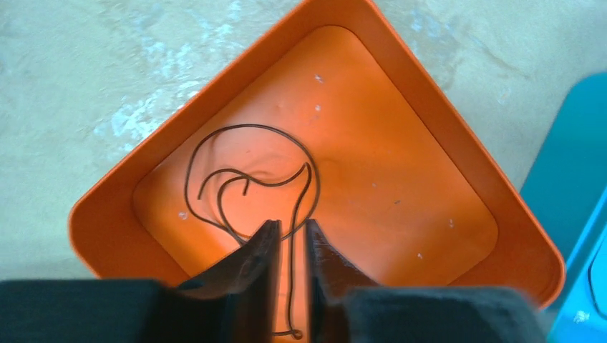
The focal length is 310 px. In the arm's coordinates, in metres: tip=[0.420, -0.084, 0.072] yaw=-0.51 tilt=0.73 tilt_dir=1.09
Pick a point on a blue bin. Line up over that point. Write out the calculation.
Blue bin: pixel (563, 192)
Where the gripper would land: (297, 204)
Gap right in the image ~ 0.147 m
Gap up in the image ~ 0.014 m
Image right, in the arm's axes = (cos(yaw), sin(yaw)) = (cos(-0.51), sin(-0.51)) = (0.873, -0.488)
Image up, in the arm's axes = (-sin(yaw), cos(yaw)) = (0.488, 0.873)
Move = gap right * image right + gap up * image up = 0.147 * (0.873, -0.488) + 0.014 * (0.488, 0.873) = (0.135, -0.060) m
New position = tip + move = (0.420, -0.084) + (0.135, -0.060) = (0.555, -0.144) m
Distance to move = sqrt(0.135**2 + (-0.060)**2) = 0.148 m
Lined up to begin with (within 0.02 m)? 0.148 >= 0.02, so no
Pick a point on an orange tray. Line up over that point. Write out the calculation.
Orange tray: pixel (422, 214)
Where the gripper would land: (297, 204)
Gap right in the image ~ 0.081 m
Gap up in the image ~ -0.005 m
Image right, in the arm's axes = (cos(yaw), sin(yaw)) = (cos(-0.51), sin(-0.51)) = (0.873, -0.488)
Image up, in the arm's axes = (-sin(yaw), cos(yaw)) = (0.488, 0.873)
Move = gap right * image right + gap up * image up = 0.081 * (0.873, -0.488) + (-0.005) * (0.488, 0.873) = (0.068, -0.044) m
New position = tip + move = (0.420, -0.084) + (0.068, -0.044) = (0.488, -0.128) m
Distance to move = sqrt(0.068**2 + (-0.044)**2) = 0.081 m
Lined up to begin with (within 0.02 m)? 0.081 >= 0.02, so no
